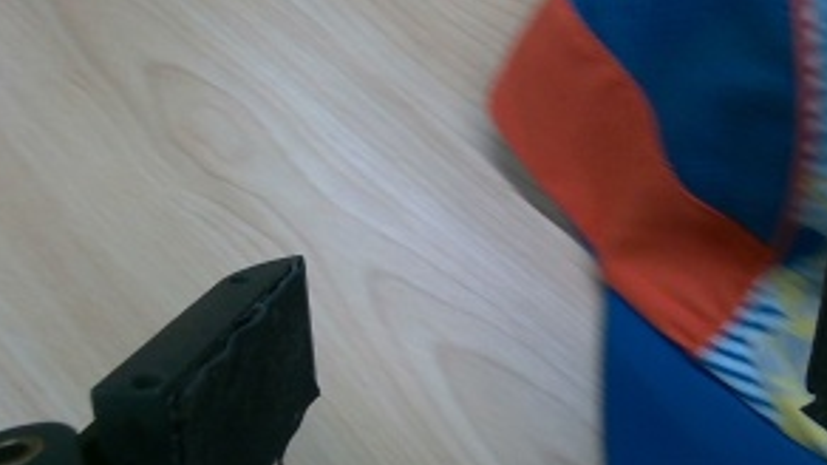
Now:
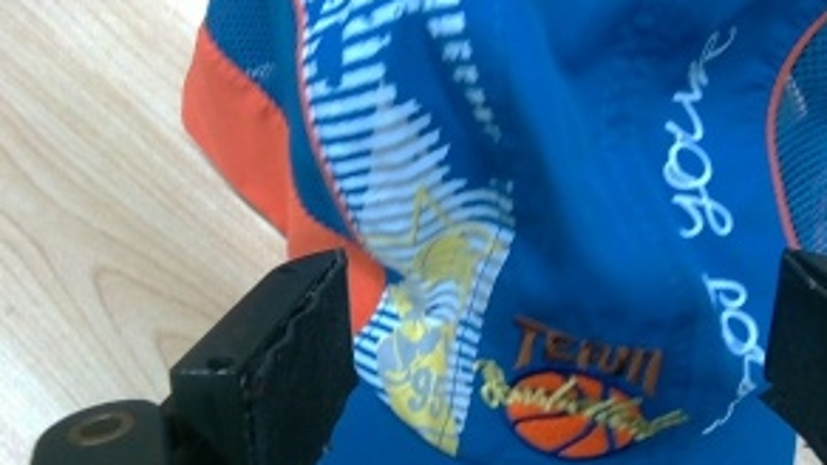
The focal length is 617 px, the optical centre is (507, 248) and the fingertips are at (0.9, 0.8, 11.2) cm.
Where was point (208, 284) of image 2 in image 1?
[495, 293]
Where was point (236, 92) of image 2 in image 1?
[578, 63]
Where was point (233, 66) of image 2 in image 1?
[585, 32]
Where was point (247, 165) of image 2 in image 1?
[564, 153]
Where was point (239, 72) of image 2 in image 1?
[590, 38]
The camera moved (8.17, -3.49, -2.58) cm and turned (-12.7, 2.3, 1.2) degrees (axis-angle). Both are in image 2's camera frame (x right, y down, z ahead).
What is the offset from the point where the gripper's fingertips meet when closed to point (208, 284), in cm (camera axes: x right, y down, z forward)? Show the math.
Match in image 1: (495, 293)
Lens distortion: small
Without the rotation = (495, 293) rotated by (12.7, -2.3, -1.2) degrees = (469, 156)
Disparity in x = 469 − 208 = 261 px
Pixels from centre = 469 − 507 = -38 px
Depth = (focal length × move right − pixels from centre × move ahead) / disparity = (617 × 8.17 − (-38) × (-2.58)) / 261 = (5040.89 − 98.04) / 261 = 4942.85 / 261 = 18.9 cm
Right of the camera = (x − centre x) × depth / focal length = (208 − 507) × 18.9 / 617 = -9.2 cm
Down from the camera = (y − centre y) × depth / focal length = (284 − 248) × 18.9 / 617 = 1.1 cm
Offset = (right, down, depth) − fingertips = (-9.2, 1.1, 18.9) − (0.9, 0.8, 11.2) = (-10.1, 0.3, 7.7) cm
Between the fingers? no
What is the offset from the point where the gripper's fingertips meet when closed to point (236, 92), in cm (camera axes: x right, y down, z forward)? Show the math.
Match in image 1: (578, 63)
Lens distortion: small
Without the rotation = (578, 63) rotated by (12.7, -2.3, -1.2) degrees = (553, -100)
Disparity in x = 553 − 236 = 317 px
Pixels from centre = 553 − 507 = 46 px
Depth = (focal length × move right − pixels from centre × move ahead) / disparity = (617 × 8.17 − 46 × (-2.58)) / 317 = (5040.89 − (-118.68)) / 317 = 5159.57 / 317 = 16.3 cm
Right of the camera = (x − centre x) × depth / focal length = (236 − 507) × 16.3 / 617 = -7.2 cm
Down from the camera = (y − centre y) × depth / focal length = (92 − 248) × 16.3 / 617 = -4.1 cm
Offset = (right, down, depth) − fingertips = (-7.2, -4.1, 16.3) − (0.9, 0.8, 11.2) = (-8.1, -4.9, 5.1) cm
Between the fingers? no
